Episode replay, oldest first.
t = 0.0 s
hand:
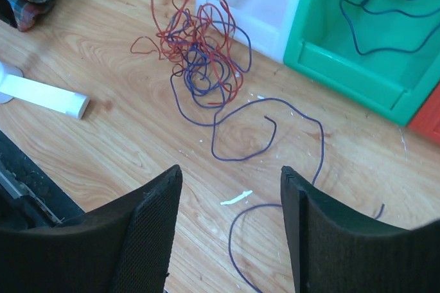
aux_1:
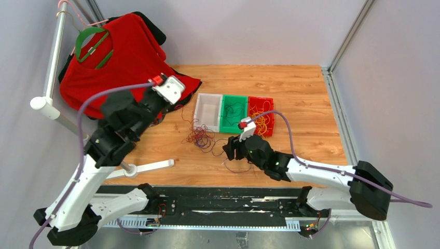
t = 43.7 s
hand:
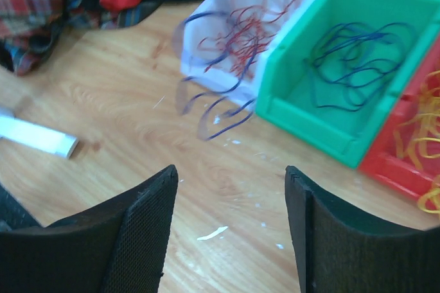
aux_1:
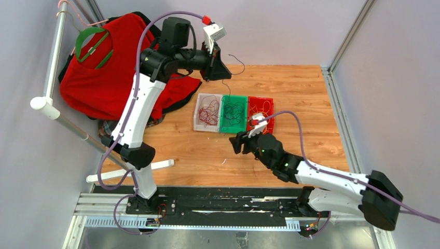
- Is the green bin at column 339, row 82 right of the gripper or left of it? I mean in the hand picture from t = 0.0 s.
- right
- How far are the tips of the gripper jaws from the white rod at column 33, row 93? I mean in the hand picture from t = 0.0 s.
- 35.7 cm
